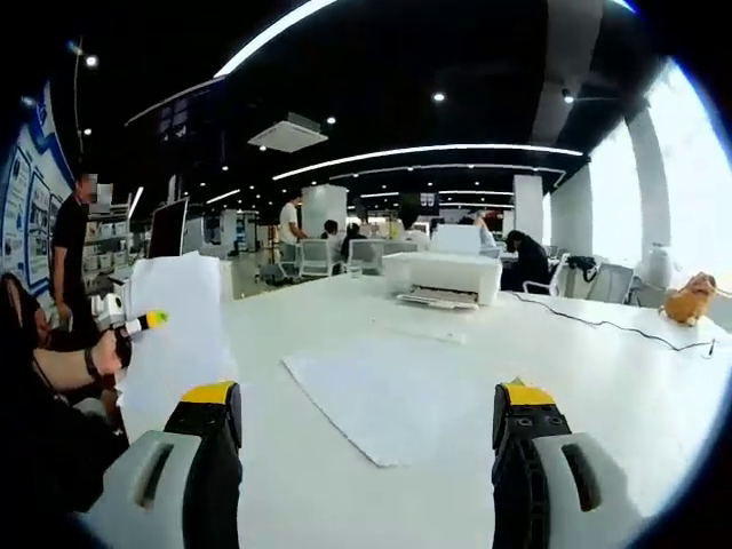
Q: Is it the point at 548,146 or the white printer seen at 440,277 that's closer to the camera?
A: Measured from the camera, the closer of the point at 548,146 and the white printer seen at 440,277 is the white printer seen at 440,277.
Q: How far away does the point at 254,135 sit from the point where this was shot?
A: Along the camera's viewing axis, the point at 254,135 is 284.3 cm out.
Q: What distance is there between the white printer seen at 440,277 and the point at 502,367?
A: Measured point to point, the white printer seen at 440,277 and the point at 502,367 are 46.5 cm apart.
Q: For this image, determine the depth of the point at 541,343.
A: The range from the camera to the point at 541,343 is 43.5 cm.
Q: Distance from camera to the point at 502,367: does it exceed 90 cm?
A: No
